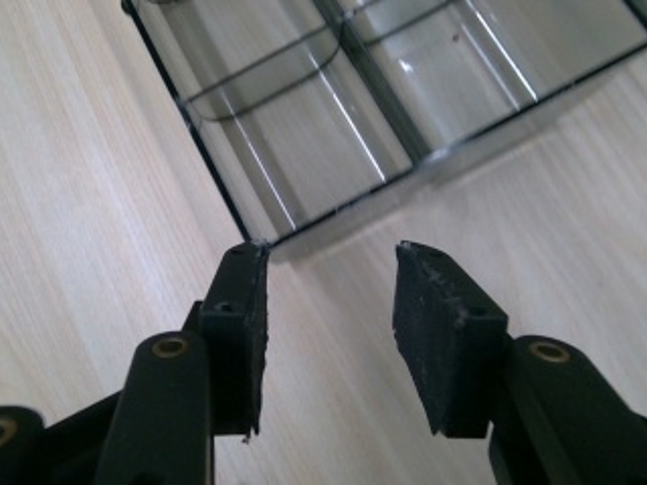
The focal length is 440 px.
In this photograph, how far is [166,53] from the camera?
17.3cm

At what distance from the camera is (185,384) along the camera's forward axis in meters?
0.059

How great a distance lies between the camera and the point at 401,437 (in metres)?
0.152

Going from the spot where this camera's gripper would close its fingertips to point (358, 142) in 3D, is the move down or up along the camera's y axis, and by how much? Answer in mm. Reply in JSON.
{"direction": "up", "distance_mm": 46}

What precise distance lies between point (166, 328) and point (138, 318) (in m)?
0.012

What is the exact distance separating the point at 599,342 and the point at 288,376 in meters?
0.107

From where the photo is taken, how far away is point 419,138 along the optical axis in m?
0.167

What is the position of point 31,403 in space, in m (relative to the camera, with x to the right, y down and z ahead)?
(-0.108, 0.060, 0.153)

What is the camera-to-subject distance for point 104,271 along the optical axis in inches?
6.31

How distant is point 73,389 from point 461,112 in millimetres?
177

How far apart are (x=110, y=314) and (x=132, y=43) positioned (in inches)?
4.36

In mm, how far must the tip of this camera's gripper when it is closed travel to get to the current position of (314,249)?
49

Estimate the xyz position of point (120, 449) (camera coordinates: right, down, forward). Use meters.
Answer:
(-0.023, 0.024, 0.048)

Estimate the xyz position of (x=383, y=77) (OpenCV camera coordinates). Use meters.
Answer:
(0.023, -0.063, 0.171)

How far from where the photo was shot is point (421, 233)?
6.39 inches

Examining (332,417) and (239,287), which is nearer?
(239,287)

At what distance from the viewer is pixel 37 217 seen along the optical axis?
164 millimetres

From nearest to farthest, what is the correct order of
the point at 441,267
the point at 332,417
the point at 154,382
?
the point at 154,382 → the point at 441,267 → the point at 332,417

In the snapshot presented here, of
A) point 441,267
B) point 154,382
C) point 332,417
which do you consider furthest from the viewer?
point 332,417

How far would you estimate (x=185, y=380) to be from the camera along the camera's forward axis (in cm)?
6.0

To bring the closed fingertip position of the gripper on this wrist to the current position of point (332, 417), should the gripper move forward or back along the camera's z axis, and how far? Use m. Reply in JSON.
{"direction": "forward", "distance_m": 0.040}

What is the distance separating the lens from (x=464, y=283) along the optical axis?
82mm

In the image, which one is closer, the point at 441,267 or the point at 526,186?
the point at 441,267

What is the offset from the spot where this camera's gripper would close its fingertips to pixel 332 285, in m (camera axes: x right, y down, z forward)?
(0.003, 0.007, 0.047)

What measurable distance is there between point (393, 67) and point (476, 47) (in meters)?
0.032

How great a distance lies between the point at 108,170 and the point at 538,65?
170mm

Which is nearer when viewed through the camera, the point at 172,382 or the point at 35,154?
the point at 172,382
